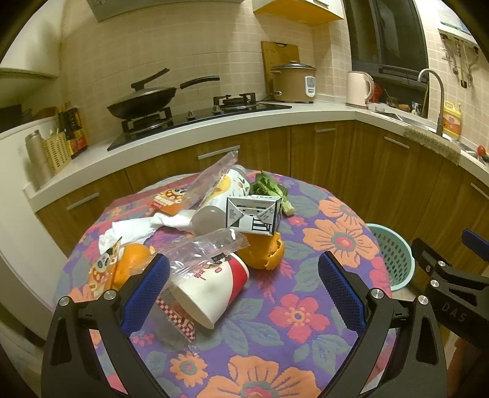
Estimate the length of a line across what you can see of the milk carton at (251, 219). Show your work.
Physical span ~ 4.1 cm
Edge pixels: (250, 233), (254, 196)
Span in the image = sqrt((254 - 250)**2 + (233 - 196)**2) = 37 px
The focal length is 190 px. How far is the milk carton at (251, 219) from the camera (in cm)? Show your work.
Distance = focal length * physical span / span in the image = 190 * 4.1 / 37 = 21.1 cm
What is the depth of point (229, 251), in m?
0.163
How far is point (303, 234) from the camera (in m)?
0.288
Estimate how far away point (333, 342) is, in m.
0.147
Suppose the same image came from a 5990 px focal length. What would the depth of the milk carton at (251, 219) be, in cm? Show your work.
Distance = focal length * physical span / span in the image = 5990 * 4.1 / 37 = 663.8 cm
